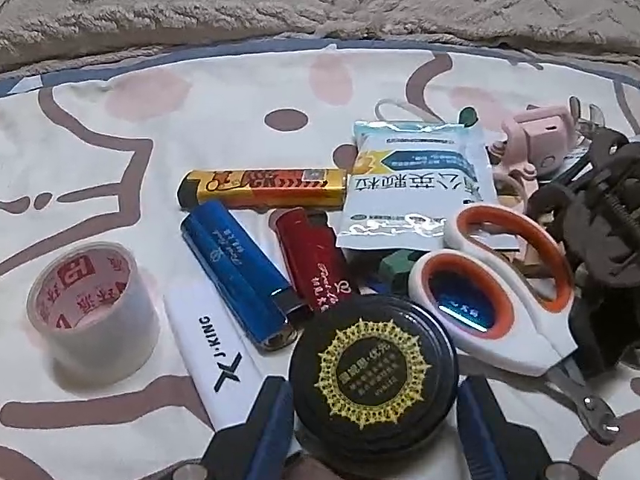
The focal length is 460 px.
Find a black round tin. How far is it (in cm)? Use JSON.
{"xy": [374, 383], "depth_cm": 12.1}
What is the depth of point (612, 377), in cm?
14.9
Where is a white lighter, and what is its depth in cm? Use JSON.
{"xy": [220, 357], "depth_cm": 13.9}
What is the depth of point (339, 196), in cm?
19.6
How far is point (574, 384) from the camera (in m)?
0.140
